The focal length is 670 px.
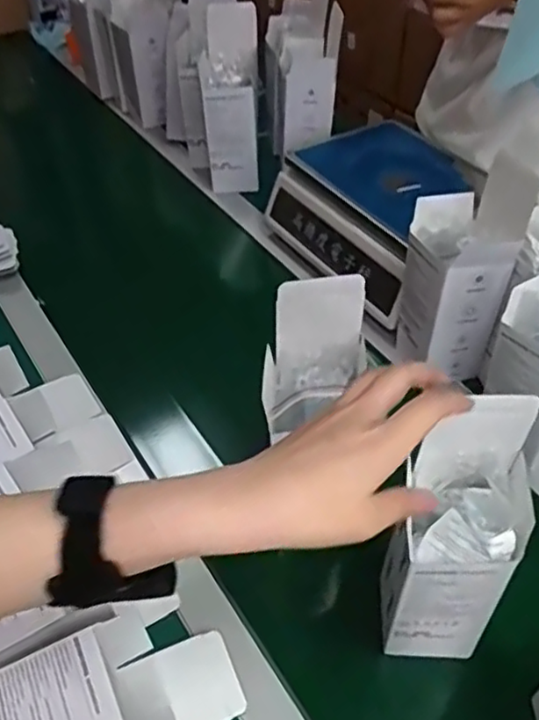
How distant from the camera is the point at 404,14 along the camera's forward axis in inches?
60.46

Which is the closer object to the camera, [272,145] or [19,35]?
[272,145]

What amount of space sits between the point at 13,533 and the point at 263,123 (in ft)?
3.140

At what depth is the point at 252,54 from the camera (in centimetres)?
92.0

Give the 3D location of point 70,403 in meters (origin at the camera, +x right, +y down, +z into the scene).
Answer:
(-0.217, 0.048, 0.734)

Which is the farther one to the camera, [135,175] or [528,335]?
[135,175]

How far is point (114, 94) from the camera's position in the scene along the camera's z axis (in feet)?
4.024

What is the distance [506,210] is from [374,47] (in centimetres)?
119.6

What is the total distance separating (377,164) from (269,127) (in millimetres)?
334

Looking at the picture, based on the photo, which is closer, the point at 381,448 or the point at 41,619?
the point at 381,448

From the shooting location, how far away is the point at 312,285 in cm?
49.7

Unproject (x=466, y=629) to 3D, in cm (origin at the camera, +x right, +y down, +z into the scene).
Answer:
(15.1, 20.7, 50.7)

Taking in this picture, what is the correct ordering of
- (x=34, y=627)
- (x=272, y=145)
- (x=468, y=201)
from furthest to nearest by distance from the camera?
(x=272, y=145)
(x=468, y=201)
(x=34, y=627)

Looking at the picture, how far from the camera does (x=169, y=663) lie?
532 millimetres

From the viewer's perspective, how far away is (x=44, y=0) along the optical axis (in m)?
1.477

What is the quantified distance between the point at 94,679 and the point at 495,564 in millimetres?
284

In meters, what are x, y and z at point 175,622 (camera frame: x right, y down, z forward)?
(-0.082, 0.227, 0.576)

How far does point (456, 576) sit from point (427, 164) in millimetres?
557

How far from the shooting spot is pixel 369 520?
32.4 centimetres

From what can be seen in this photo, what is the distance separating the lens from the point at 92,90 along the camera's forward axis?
4.270 feet

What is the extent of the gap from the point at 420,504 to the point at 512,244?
14.43 inches

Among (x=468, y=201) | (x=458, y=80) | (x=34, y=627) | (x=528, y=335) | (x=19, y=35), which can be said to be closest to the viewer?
(x=34, y=627)

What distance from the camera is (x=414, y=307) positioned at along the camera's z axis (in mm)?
722
